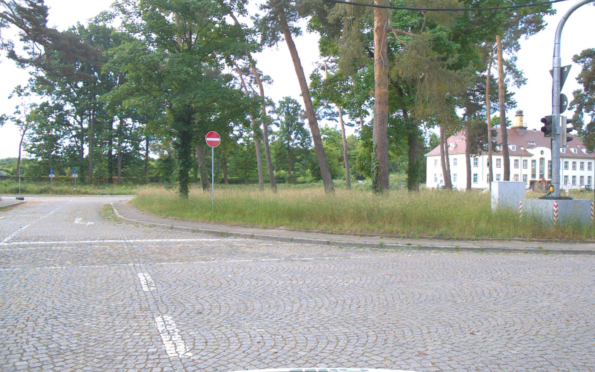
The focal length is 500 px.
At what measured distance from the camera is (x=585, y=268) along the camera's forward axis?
962cm

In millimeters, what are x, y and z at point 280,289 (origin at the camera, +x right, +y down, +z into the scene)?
(-328, 1492, 7395)

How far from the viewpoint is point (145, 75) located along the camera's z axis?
74.5 feet

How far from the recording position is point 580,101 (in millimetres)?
71565

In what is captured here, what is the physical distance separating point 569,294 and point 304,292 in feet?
12.4

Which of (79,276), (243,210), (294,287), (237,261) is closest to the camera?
(294,287)

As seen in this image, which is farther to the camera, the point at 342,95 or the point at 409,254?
the point at 342,95

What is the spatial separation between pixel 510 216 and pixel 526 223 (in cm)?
48

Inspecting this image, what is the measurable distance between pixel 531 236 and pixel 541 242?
0.51 meters

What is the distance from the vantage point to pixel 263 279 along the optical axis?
8.18 metres

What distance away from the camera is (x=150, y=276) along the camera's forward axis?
8.22m

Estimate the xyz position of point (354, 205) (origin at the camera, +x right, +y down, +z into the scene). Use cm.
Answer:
(167, 68, 1605)

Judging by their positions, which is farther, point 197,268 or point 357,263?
point 357,263

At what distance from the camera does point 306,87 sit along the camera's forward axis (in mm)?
24865

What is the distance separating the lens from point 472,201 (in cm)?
1549

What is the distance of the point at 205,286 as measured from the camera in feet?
24.5

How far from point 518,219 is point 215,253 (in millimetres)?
8944

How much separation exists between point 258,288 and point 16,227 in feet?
42.5

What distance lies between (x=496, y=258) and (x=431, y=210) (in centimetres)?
431

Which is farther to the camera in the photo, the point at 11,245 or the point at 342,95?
the point at 342,95

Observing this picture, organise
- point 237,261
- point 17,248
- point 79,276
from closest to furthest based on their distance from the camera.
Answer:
point 79,276, point 237,261, point 17,248

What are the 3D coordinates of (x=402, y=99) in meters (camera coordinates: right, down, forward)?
(5.16, -4.10, 25.74)

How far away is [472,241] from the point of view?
13.8 meters
